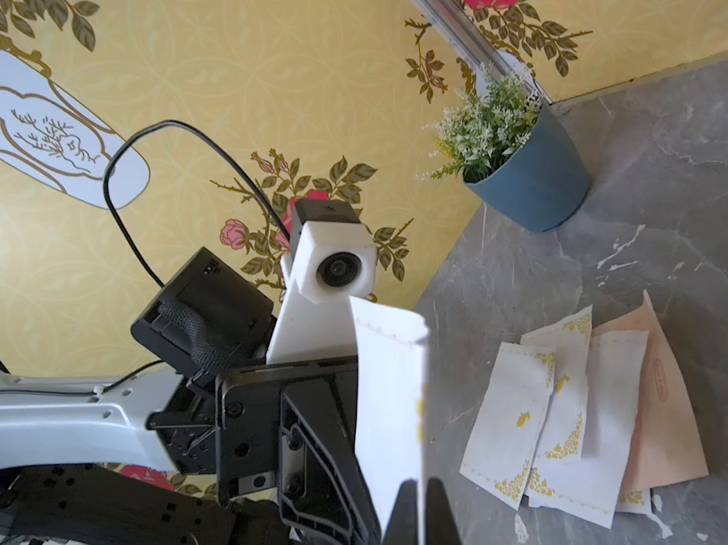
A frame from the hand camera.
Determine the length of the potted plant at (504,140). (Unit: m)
0.193

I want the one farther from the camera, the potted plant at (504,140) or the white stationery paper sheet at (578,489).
potted plant

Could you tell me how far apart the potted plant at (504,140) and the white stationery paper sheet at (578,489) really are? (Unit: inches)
13.2

